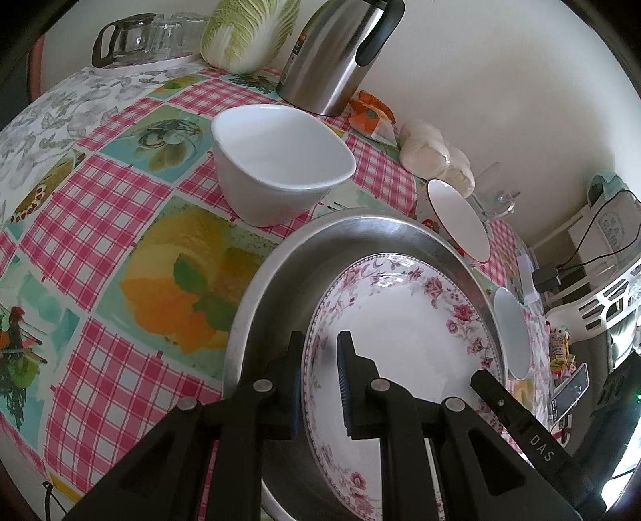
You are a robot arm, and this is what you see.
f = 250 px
Question: Based on this photo, what's the distance between the steel pan located at (281,280) and the white bowl located at (276,164) (centimetres)? No need to be exact. Number only.
Answer: 16

Question: Quick one: the white bowl located at (276,164) nearer the lens than the point at (290,465)? Answer yes or no.
Answer: no

Question: distance from camera to the strawberry bowl located at (456,217) (centimetres)? No need to be exact. Number only.
Answer: 28

